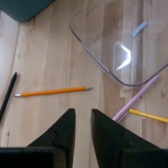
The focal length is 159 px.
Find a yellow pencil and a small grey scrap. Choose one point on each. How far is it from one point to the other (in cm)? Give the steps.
Yellow pencil: pixel (51, 91), depth ~ 36.9 cm
Small grey scrap: pixel (138, 29), depth ~ 35.1 cm
Offset across the image ~ 24.0 cm
Depth offset = 36.9 - 35.1 = 1.8 cm
Total distance = sqrt(offset across the image**2 + depth offset**2) = sqrt(24.0**2 + 1.8**2) = 24.1 cm
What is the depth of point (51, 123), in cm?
35.6
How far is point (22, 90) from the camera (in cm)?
39.0
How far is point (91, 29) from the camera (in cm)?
37.9
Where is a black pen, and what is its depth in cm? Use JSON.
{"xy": [5, 99], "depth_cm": 39.0}
